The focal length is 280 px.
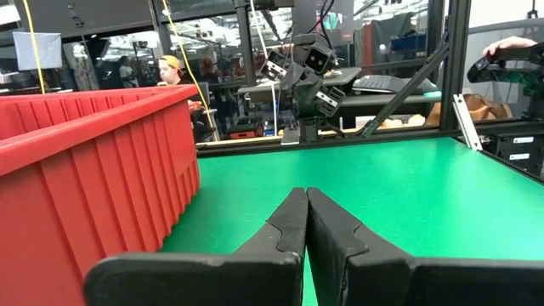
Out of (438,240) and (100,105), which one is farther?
(100,105)

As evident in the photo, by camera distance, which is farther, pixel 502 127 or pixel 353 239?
pixel 502 127

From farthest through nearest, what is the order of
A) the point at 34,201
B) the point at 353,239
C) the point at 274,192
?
the point at 274,192, the point at 34,201, the point at 353,239

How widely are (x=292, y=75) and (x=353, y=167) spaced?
23.8 centimetres

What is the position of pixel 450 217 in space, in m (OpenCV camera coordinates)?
(0.254, 0.089, 0.395)

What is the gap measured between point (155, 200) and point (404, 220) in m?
0.360

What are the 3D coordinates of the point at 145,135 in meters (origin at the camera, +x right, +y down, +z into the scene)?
(-0.171, -0.027, 0.364)

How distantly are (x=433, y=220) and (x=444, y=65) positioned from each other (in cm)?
47.6

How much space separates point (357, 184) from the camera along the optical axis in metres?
0.530

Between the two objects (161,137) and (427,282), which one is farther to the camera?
(161,137)

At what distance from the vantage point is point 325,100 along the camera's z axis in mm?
589

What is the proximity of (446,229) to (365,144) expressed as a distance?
0.396 meters

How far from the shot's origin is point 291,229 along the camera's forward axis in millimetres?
72

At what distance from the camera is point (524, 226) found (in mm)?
356

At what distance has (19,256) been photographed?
185mm

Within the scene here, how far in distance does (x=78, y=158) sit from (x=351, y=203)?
1.260 ft

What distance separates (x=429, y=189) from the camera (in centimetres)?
47.5

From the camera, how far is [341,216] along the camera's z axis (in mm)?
80

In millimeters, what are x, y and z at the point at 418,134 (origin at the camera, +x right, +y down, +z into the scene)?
(390, -57, 741)

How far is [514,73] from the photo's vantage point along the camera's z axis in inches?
29.46

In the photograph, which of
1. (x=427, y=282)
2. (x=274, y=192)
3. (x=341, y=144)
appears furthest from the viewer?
(x=341, y=144)

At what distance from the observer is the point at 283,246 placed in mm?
63
